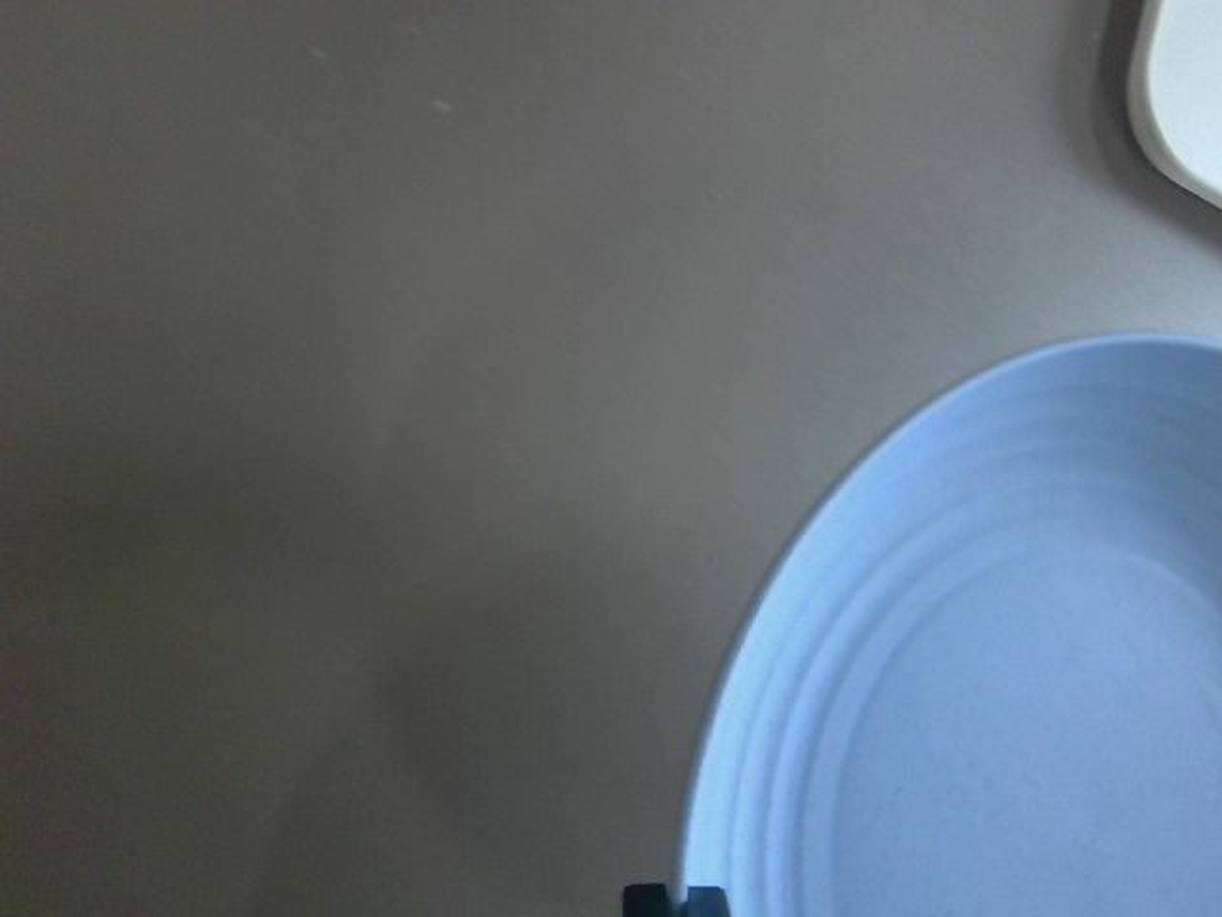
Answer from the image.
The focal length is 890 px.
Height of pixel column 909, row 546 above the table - 8cm
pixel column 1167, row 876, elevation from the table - 9cm
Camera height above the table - 24cm
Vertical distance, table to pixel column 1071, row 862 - 8cm
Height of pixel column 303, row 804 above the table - 0cm
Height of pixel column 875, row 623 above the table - 8cm
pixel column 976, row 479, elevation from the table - 9cm
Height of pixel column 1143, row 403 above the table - 10cm
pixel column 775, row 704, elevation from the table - 9cm
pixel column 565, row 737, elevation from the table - 0cm
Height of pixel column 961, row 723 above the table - 8cm
